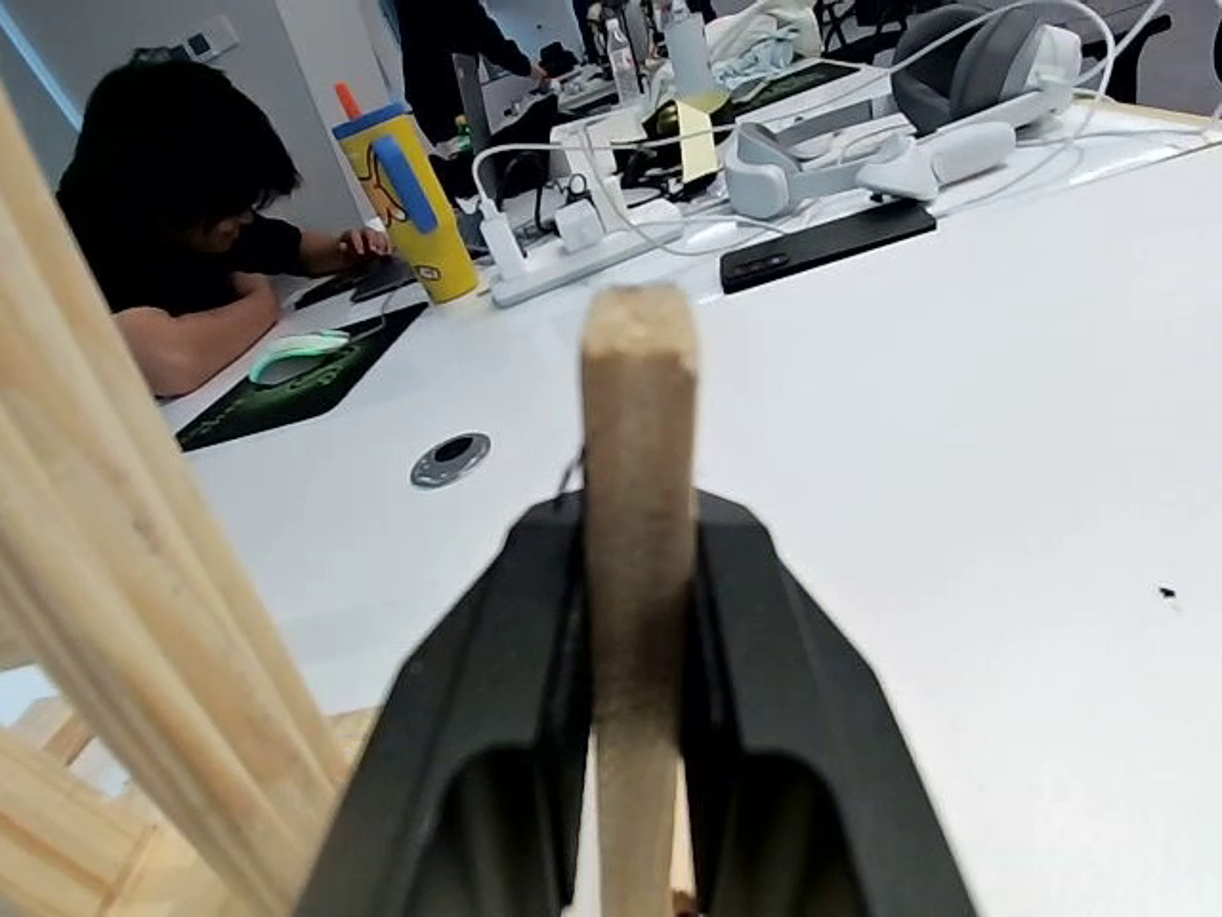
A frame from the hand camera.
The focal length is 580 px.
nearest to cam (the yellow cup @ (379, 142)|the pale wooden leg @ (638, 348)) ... the pale wooden leg
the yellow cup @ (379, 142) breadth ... 7.8 centimetres
